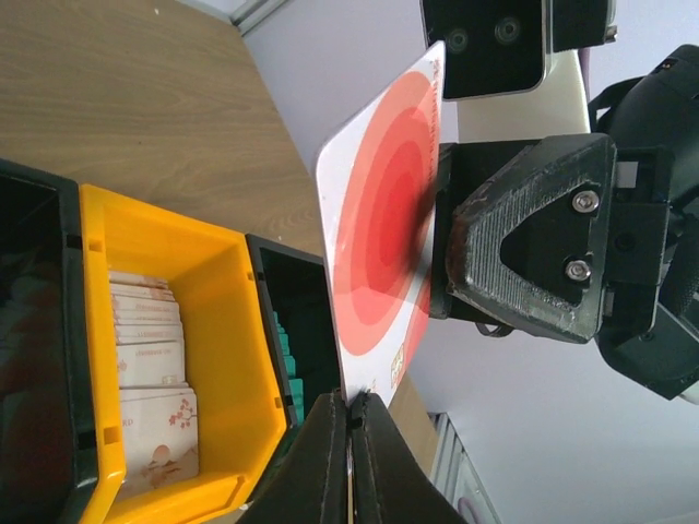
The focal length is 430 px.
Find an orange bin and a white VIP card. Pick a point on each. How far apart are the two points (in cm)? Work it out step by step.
Orange bin: pixel (129, 235), depth ≈ 25.5 cm
White VIP card: pixel (377, 166), depth ≈ 7.2 cm
Difference in the image plane ≈ 13.6 cm
Depth difference = 25.5 - 7.2 = 18.3 cm
Straight-line distance = √(difference in the image plane² + depth difference²) = √(13.6² + 18.3²) = 22.8 cm
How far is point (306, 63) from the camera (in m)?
0.65
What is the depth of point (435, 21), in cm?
15.1
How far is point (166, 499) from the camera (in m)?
0.23
